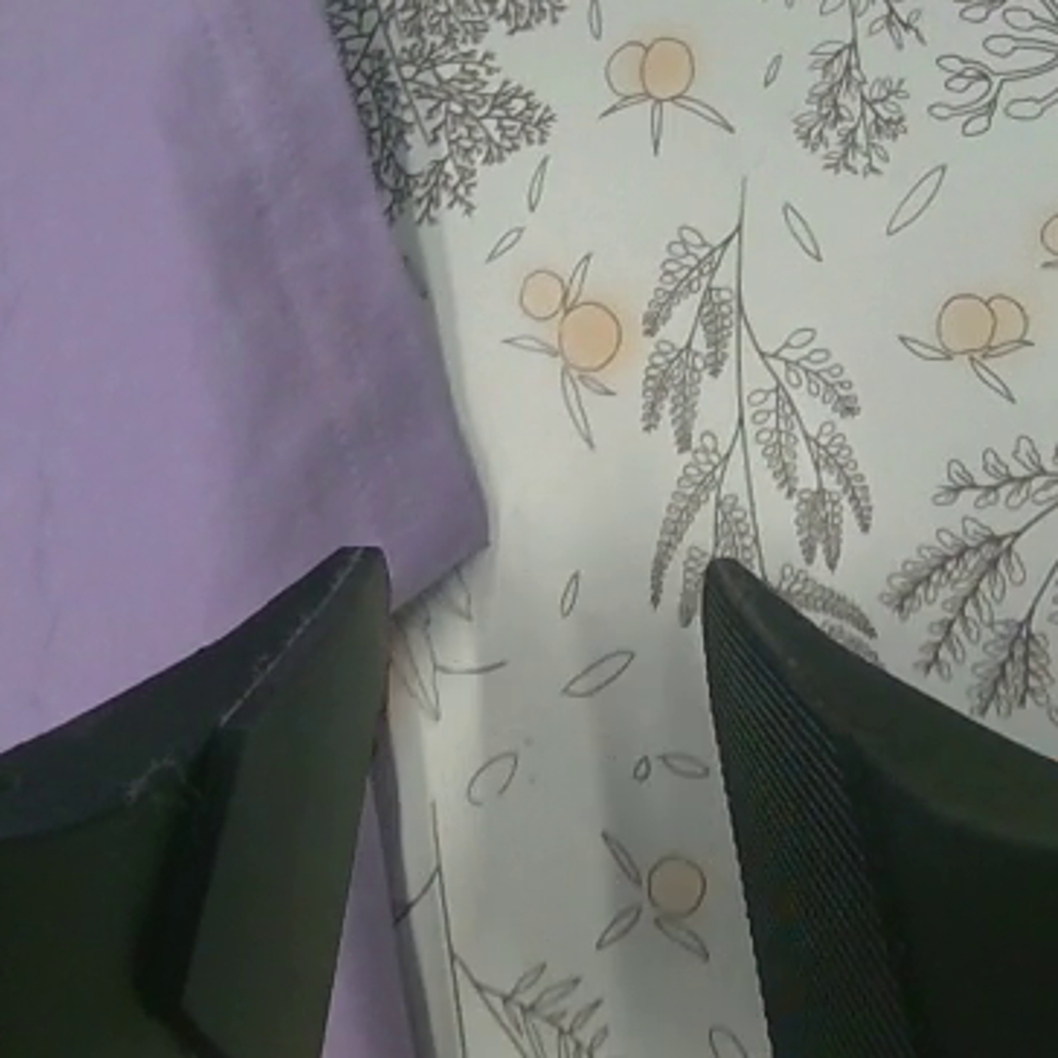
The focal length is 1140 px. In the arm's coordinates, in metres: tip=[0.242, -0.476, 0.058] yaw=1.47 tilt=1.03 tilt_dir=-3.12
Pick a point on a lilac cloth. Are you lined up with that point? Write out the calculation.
Lilac cloth: pixel (36, 344)
Spot straight below the gripper: (587, 583)
Offset right in the image ≈ -0.088 m
Offset up in the image ≈ 0.039 m
Image right, in the arm's axes = (cos(yaw), sin(yaw)) = (cos(1.47), sin(1.47)) = (0.101, 0.995)
Image up, in the arm's axes = (-sin(yaw), cos(yaw)) = (-0.995, 0.101)
Move = offset right × image right + offset up × image up = -0.088 × (0.101, 0.995) + 0.039 × (-0.995, 0.101) = (-0.048, -0.084) m
Target = tip + move = (0.242, -0.476) + (-0.048, -0.084) = (0.194, -0.560) m
Length of the move = √((-0.048)² + (-0.084)²) = 0.097 m
Lined up (within 0.02 m)? 0.097 ≥ 0.02, so no
